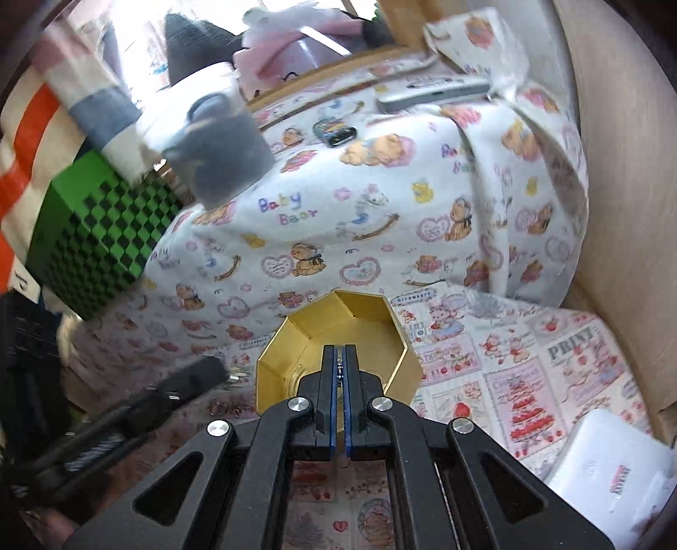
Okay, the surface at (187, 109) versus the surface at (296, 67): which one's closer to the camera?
Answer:
the surface at (187, 109)
Taking depth into account, what's the distance between the surface at (337, 508) and the surface at (296, 67)?
Answer:
around 0.452 meters
What distance separates the surface at (341, 189) from the camera?
Answer:
around 0.162 meters
how far away is the surface at (381, 370) from the surface at (341, 189)
Answer:
around 0.133 meters
Estimate depth: the surface at (381, 370).
Answer:
around 0.188 meters
please estimate depth for the surface at (356, 160)
Answer:
around 0.152 meters
Distance between the surface at (187, 109) and the surface at (214, 382) please
Answer:
around 0.180 meters
So is the surface at (337, 508) further from the camera than 0.06 meters, would you say?
Answer:
yes
